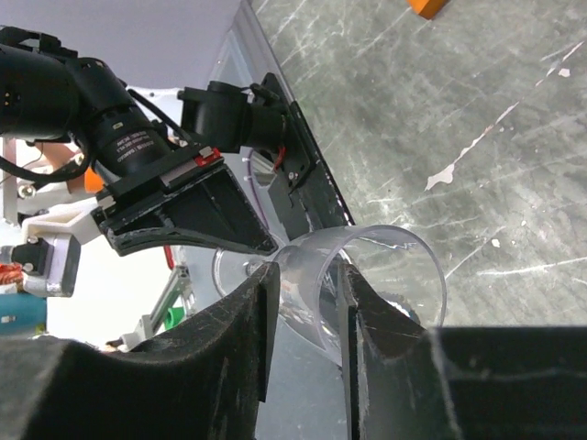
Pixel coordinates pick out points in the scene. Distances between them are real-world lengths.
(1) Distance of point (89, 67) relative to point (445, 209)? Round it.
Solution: 0.32 m.
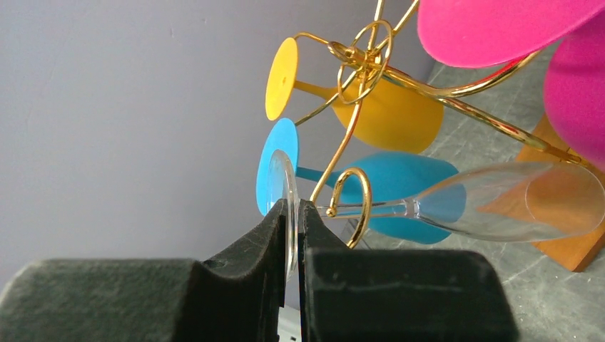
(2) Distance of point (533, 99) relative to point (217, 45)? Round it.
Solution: 0.46 m.
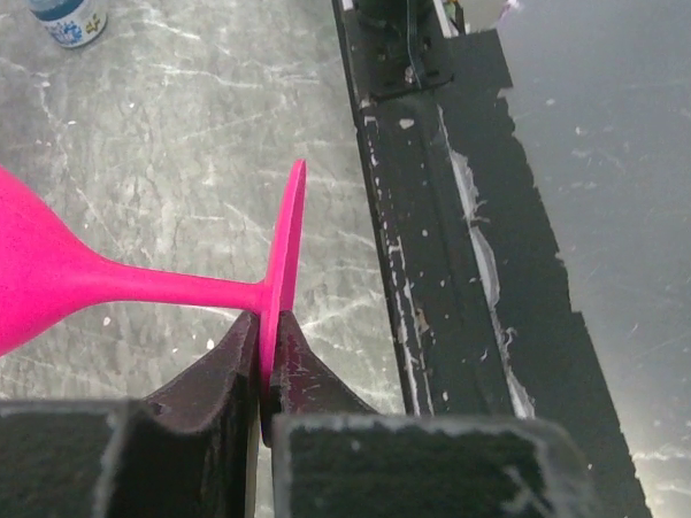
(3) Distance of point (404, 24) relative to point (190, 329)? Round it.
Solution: 0.31 m.
